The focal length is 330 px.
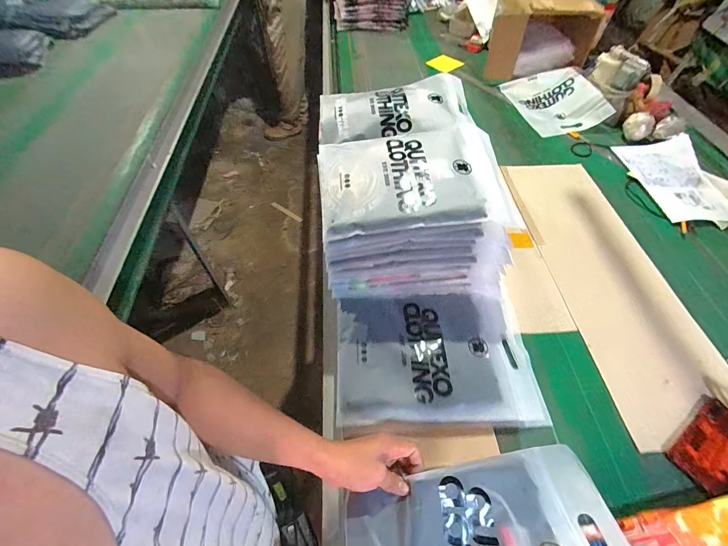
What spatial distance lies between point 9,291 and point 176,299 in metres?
1.539

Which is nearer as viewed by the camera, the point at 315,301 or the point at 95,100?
the point at 95,100

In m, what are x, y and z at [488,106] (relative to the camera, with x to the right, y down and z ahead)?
(0.465, -0.620, 1.238)

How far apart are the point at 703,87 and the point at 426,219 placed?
2.417 meters

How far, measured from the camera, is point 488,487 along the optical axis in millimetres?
440

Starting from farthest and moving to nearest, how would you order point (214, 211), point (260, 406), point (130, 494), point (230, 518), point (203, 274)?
1. point (214, 211)
2. point (203, 274)
3. point (260, 406)
4. point (230, 518)
5. point (130, 494)

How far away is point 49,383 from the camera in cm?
19.4

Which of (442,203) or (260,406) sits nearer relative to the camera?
(260,406)

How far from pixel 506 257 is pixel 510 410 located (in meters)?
0.274

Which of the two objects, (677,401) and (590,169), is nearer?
(677,401)

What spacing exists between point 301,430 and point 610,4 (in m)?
2.127

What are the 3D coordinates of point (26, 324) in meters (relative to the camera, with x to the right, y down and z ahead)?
(-0.195, 0.030, 0.192)

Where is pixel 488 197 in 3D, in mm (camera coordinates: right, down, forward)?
(217, -132, 579)

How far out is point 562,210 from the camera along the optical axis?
0.889 meters

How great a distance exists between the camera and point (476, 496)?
1.417 feet

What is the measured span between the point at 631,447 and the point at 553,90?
1.248 metres

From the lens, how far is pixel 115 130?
1.080 m

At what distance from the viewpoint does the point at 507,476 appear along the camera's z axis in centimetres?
45.7

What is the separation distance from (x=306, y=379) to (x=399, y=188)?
1199 millimetres

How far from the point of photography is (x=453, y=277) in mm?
658

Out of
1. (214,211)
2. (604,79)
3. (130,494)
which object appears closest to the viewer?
(130,494)

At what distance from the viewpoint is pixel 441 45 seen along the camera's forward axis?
180.0 centimetres

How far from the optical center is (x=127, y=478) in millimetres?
221
